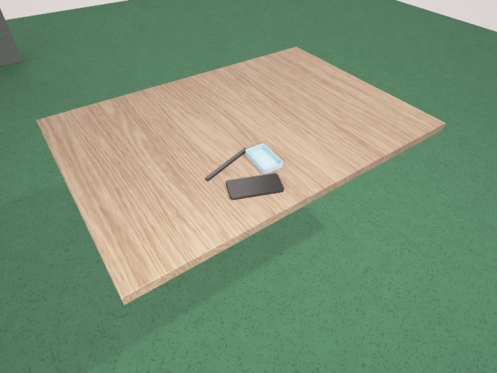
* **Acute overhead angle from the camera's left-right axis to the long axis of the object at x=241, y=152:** 52 degrees
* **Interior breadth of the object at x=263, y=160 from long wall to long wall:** 2.3 in
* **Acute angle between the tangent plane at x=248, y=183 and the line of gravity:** 90 degrees
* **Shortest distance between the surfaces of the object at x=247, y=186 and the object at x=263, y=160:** 0.4 in
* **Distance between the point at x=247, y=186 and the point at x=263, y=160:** 4.9 in
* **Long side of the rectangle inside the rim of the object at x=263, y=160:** 3.8 in
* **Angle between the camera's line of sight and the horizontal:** 44 degrees
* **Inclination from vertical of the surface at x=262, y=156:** 90 degrees
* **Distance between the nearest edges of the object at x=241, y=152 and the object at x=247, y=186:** 1.6 in
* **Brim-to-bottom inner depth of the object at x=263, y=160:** 0.6 in
